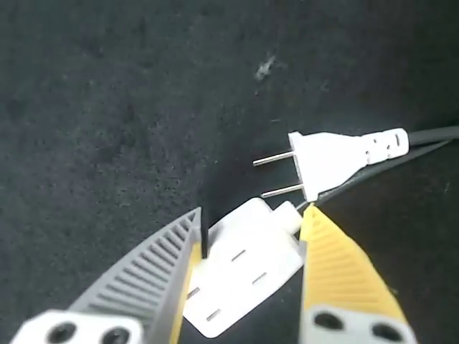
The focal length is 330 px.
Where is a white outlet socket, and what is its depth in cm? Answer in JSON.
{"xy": [241, 279], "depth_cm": 11.8}
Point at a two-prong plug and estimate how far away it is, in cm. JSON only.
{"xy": [326, 161], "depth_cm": 11.1}
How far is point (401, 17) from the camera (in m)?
0.109
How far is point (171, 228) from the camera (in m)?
0.111
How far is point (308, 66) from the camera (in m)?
0.115
